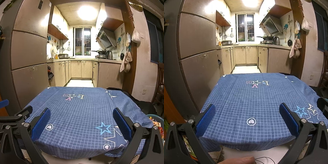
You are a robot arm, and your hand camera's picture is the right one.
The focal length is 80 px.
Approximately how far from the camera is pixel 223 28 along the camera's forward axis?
7.956 feet

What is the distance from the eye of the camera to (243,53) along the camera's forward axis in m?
2.668

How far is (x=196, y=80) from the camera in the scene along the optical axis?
51.4 centimetres

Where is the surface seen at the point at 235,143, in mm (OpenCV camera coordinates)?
(-35, 203, 196)

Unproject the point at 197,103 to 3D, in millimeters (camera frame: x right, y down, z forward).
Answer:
(-395, 169, 521)

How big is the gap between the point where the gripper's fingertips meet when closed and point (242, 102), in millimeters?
255

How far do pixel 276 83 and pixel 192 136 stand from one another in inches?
22.21

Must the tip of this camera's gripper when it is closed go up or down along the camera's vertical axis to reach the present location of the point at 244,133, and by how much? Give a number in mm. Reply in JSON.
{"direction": "down", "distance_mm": 142}

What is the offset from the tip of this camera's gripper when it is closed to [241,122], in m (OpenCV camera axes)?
(-0.019, 0.120, 0.140)

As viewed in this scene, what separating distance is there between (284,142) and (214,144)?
0.285 m

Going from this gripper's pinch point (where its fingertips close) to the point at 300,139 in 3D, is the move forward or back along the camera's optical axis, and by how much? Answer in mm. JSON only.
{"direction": "back", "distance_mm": 91}

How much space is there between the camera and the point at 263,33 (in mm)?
2611

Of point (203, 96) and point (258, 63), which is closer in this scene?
point (203, 96)

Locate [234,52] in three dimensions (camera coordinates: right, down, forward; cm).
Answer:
(-40.4, -107.2, 263.4)

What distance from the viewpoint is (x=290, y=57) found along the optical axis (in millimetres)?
1121

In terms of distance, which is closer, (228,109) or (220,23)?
(228,109)

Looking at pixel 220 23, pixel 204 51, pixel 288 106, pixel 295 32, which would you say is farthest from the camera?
pixel 220 23

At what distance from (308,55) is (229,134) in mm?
1463

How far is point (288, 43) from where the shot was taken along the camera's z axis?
1.325 metres

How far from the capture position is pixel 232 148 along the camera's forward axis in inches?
9.13

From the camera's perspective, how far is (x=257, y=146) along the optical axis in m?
0.210

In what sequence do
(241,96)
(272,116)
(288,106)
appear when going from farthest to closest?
(241,96)
(288,106)
(272,116)

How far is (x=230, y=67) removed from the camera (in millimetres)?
2010

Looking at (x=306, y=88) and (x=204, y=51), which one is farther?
(x=204, y=51)

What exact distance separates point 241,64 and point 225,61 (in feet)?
4.575

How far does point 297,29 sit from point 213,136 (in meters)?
1.566

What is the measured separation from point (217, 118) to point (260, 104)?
0.207m
